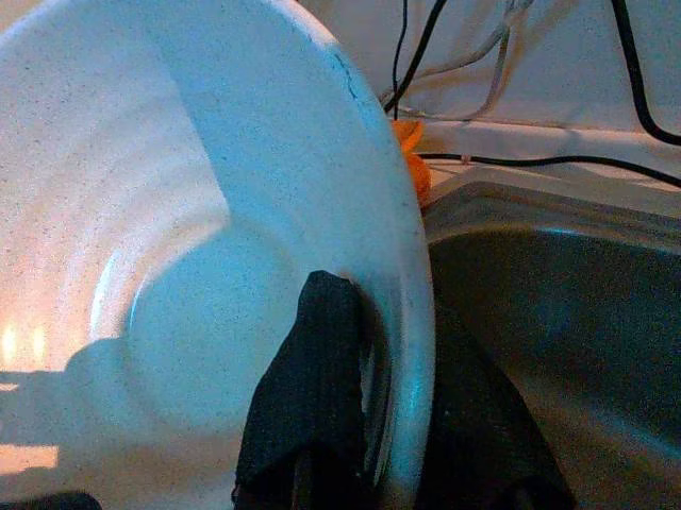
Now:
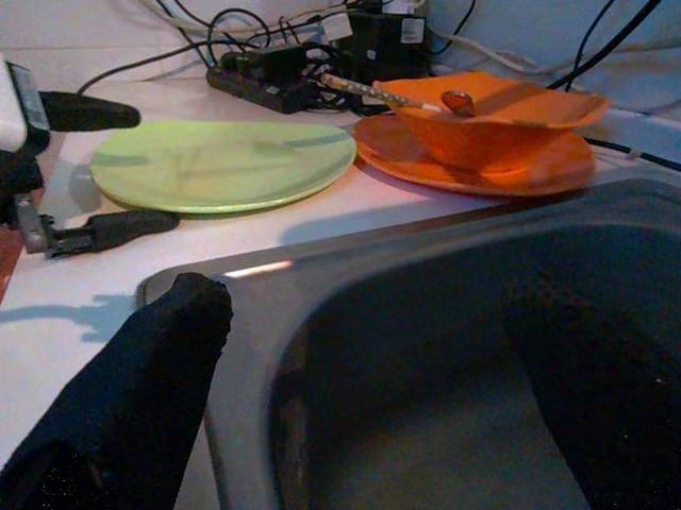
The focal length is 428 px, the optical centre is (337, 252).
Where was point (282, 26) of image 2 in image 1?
hidden
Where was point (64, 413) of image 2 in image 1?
on the gripper
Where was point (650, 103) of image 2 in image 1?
[466, 111]
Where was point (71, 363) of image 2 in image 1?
out of view
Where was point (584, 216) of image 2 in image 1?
[427, 235]
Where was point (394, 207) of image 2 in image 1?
hidden
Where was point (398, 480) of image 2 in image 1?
out of view
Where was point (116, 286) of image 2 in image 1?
out of view
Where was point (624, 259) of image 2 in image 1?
[472, 264]
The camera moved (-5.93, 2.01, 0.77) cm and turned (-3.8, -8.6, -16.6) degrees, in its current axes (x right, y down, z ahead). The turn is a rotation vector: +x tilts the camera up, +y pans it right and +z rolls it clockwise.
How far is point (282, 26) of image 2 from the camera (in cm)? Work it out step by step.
In image 1: hidden, so can't triangulate
Depth by eye: about 73.9 cm
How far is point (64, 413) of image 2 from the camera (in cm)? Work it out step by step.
In image 1: it moves with the camera, so can't triangulate
Depth by eye: about 5.8 cm
